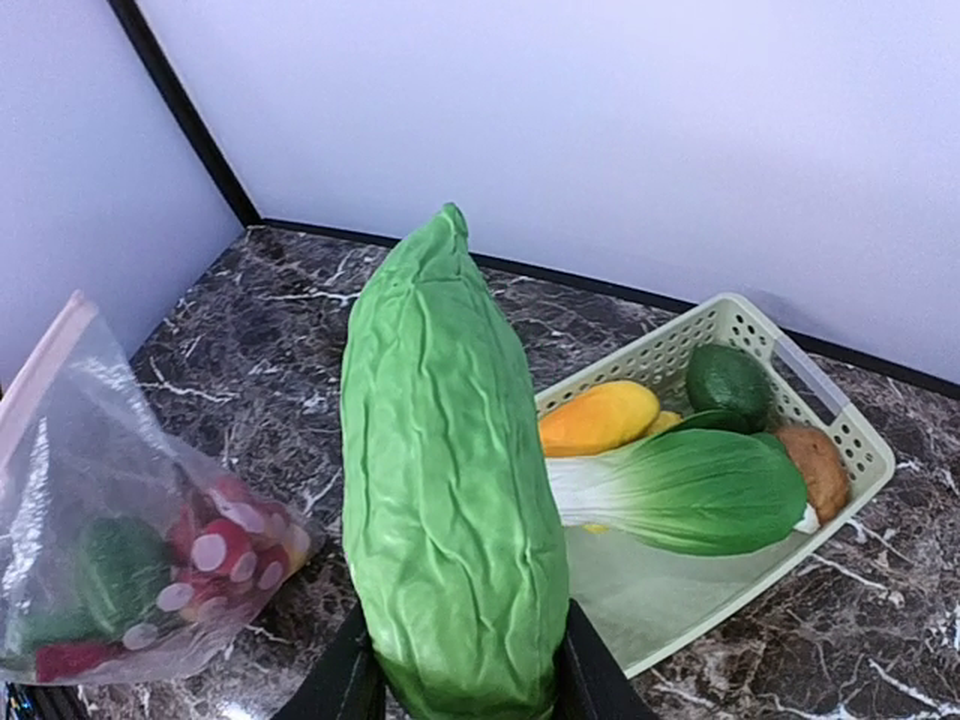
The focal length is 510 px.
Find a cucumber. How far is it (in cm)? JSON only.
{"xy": [455, 548], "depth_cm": 7.6}
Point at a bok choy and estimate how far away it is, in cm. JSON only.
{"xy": [695, 491], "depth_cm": 29.7}
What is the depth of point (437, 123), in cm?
51.7
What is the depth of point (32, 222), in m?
0.547
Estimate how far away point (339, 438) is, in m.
0.513
